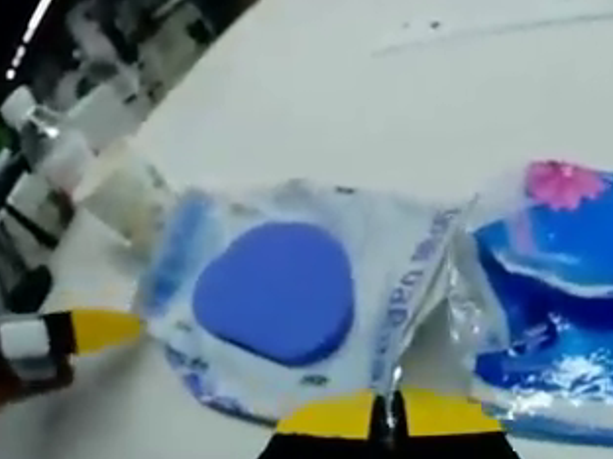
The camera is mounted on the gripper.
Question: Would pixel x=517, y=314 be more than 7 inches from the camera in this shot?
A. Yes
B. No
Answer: B.

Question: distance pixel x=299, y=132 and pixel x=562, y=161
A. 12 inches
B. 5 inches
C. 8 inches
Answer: C.

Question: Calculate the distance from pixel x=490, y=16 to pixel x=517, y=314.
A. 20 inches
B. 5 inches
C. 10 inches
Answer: C.

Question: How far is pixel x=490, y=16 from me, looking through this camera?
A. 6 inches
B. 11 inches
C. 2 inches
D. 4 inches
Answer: B.

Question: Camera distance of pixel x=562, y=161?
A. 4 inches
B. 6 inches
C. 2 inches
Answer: B.

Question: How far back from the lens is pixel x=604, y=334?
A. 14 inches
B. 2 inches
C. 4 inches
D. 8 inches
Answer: C.

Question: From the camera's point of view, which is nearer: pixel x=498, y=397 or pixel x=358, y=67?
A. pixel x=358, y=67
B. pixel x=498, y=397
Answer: B.

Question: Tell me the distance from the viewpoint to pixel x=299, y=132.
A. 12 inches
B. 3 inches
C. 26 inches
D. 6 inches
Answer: A.

